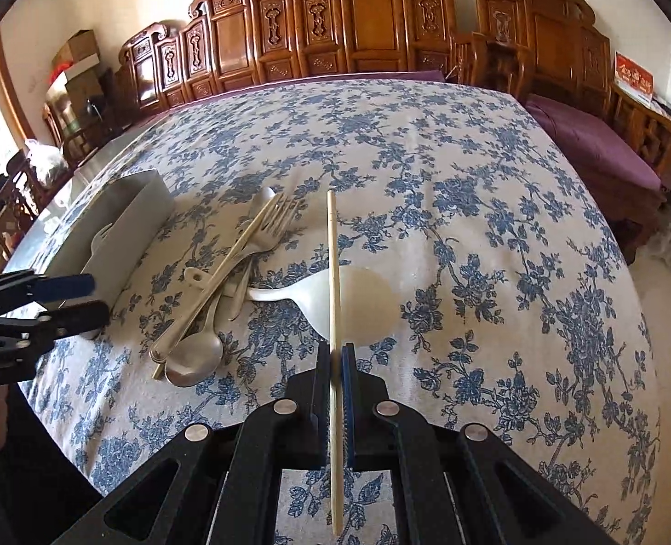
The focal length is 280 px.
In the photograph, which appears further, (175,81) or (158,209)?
(175,81)

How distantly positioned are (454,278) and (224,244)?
200 millimetres

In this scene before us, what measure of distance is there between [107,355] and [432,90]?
674 millimetres

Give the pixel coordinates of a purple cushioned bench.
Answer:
(590, 147)

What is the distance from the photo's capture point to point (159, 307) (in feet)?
0.699

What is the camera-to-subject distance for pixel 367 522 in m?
0.106

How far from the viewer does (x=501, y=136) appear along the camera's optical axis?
33.1cm

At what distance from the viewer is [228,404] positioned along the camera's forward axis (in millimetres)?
158

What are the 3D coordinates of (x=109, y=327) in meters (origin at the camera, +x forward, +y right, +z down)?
(0.209, -0.223, 0.052)

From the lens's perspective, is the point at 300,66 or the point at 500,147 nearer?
the point at 500,147

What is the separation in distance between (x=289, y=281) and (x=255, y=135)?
31.1cm

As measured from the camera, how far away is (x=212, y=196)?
0.307m

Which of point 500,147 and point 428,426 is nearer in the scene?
point 428,426

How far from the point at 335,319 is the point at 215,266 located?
0.476 ft

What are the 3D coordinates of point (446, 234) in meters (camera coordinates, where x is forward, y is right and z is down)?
(0.223, 0.092, -0.032)

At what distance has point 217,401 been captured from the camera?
0.525 feet

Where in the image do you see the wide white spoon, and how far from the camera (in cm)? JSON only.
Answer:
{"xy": [365, 299], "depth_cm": 16.3}

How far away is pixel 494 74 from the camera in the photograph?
0.611m

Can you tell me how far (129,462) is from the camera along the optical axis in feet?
0.425
